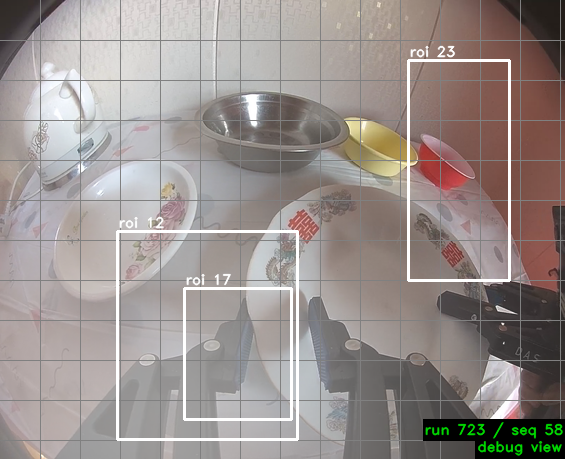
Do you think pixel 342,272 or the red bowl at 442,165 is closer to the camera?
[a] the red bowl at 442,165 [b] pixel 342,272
b
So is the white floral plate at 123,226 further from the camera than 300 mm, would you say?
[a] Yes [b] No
b
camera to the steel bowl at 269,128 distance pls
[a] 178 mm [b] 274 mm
b
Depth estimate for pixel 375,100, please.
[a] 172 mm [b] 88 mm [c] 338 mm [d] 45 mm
c
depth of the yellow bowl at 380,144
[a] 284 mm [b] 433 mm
a
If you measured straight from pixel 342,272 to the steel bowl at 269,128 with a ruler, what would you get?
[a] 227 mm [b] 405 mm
a
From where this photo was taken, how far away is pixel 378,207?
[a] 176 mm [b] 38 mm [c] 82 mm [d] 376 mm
a
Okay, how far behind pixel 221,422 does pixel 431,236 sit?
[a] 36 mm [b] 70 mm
b
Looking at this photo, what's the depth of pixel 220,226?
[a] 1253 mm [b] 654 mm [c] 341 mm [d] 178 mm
d
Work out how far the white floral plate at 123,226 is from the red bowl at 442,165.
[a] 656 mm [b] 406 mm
b
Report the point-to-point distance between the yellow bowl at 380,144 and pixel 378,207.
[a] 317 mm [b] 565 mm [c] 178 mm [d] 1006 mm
c
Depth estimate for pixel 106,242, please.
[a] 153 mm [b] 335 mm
a
